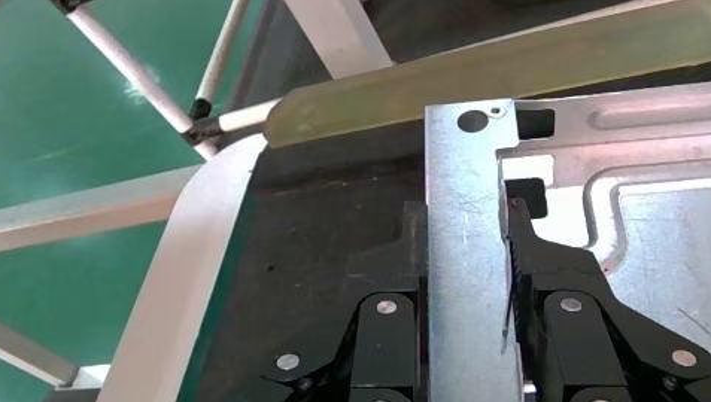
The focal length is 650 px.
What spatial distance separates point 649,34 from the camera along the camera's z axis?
0.259m

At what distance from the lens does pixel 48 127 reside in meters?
1.343

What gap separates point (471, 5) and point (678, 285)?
90.1cm

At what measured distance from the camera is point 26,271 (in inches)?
47.75

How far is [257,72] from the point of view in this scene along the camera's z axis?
1306mm

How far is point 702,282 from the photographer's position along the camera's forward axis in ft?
0.573

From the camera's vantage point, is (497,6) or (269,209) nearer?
(269,209)

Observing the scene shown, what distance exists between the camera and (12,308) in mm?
1163

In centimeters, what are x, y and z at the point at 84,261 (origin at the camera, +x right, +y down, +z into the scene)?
(-46.5, 10.6, 117.5)

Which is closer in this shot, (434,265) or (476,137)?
(434,265)

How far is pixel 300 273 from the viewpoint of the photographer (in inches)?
10.58

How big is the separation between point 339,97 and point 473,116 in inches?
5.65

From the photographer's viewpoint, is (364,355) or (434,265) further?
(434,265)

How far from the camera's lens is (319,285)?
0.856 ft

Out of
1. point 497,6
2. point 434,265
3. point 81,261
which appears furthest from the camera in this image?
point 81,261

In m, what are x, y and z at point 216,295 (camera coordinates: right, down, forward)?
(-0.058, 0.040, 0.282)

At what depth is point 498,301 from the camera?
14.1 centimetres

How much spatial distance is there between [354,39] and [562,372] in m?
0.310

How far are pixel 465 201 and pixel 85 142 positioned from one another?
4.189 ft

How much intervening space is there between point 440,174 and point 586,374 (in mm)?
82

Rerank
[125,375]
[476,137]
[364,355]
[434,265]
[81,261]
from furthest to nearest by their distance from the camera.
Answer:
[81,261], [125,375], [476,137], [434,265], [364,355]

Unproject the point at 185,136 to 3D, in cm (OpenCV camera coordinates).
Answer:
(-28.6, -11.0, 115.3)

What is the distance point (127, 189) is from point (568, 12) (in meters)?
0.661
